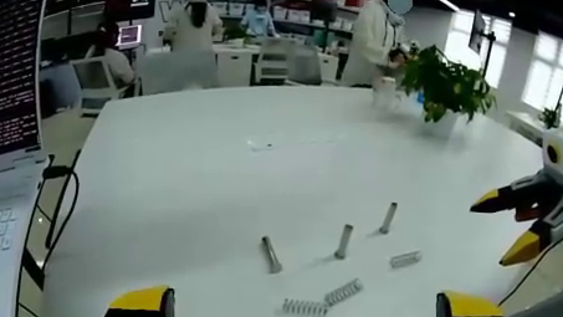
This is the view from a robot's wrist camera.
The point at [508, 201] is 144 millimetres above the table.
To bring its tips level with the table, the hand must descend 176 millimetres.
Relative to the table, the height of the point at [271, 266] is 0 millimetres.
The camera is 284 millimetres above the table.
